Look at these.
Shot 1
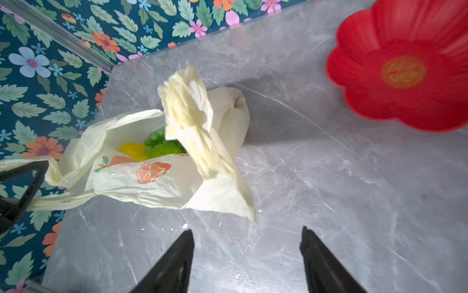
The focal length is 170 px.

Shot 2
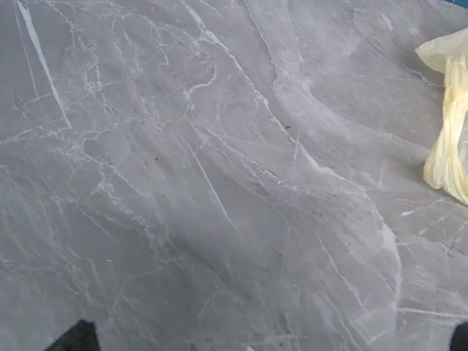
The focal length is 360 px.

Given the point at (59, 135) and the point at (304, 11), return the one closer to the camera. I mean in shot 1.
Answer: It looks like the point at (304, 11) is nearer.
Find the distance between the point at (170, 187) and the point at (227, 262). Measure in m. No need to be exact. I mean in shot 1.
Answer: Close to 0.20 m.
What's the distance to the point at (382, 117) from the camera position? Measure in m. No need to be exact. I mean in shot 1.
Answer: It's 0.25 m away.
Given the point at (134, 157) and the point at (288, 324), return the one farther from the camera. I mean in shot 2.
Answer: That would be the point at (134, 157).
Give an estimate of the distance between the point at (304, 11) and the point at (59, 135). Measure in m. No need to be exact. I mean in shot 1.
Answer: I'd say 0.88 m.
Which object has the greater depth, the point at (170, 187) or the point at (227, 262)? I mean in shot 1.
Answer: The point at (227, 262), I'd say.
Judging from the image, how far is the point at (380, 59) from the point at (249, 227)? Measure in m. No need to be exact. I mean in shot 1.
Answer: Best guess: 0.39 m.
